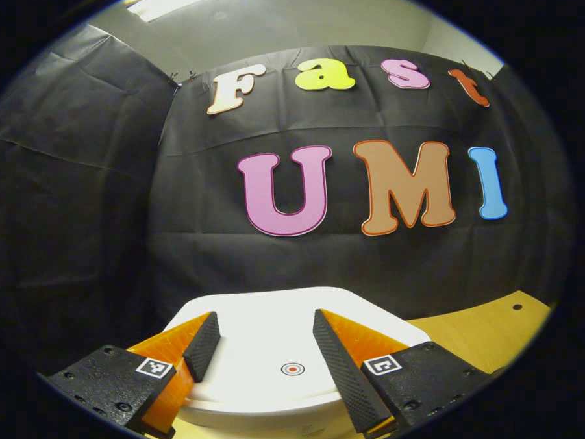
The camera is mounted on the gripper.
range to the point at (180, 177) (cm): 70
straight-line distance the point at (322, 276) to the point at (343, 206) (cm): 24
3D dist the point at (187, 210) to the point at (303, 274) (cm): 49
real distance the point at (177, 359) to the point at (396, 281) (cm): 63
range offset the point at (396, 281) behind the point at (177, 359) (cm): 48
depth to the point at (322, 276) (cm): 60
